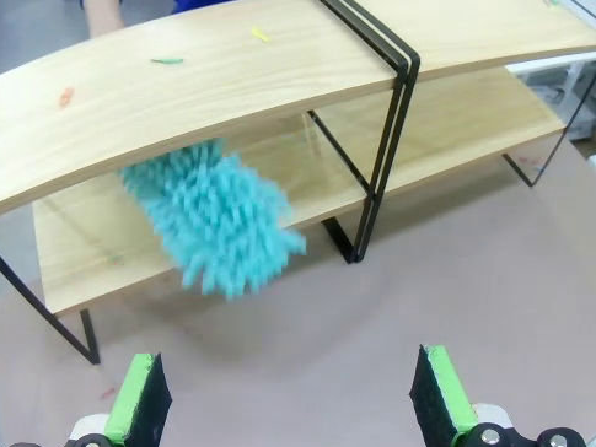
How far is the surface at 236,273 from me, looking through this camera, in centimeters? about 41.7cm
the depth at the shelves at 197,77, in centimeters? about 38.2cm
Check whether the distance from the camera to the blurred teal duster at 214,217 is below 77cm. yes
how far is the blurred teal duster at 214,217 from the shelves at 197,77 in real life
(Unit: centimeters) about 13.0cm
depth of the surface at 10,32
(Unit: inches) about 89.7in
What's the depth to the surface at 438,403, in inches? about 4.3in
